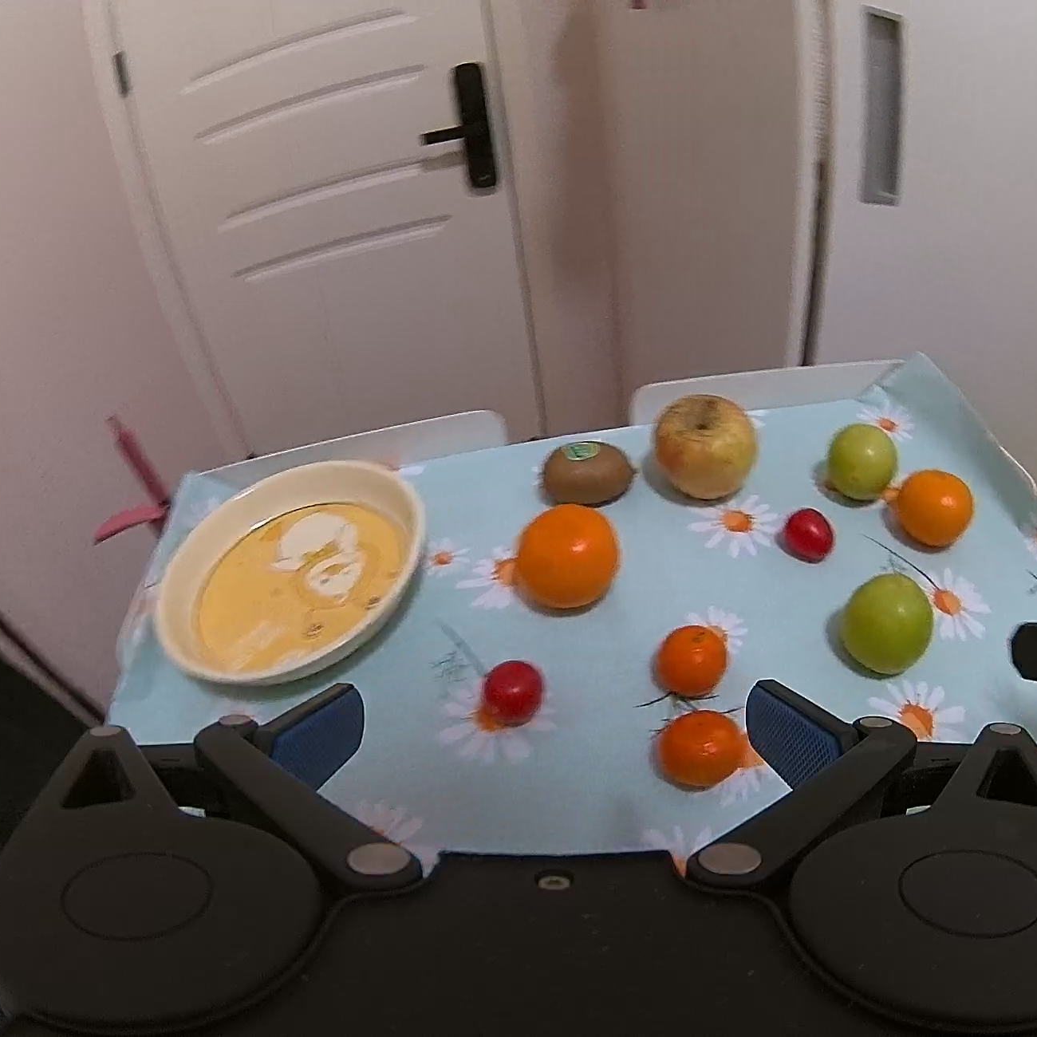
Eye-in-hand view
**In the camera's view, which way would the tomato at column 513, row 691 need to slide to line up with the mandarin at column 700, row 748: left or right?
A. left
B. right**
B. right

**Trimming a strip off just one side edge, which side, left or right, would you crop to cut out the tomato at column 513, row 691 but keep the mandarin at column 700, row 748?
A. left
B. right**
A. left

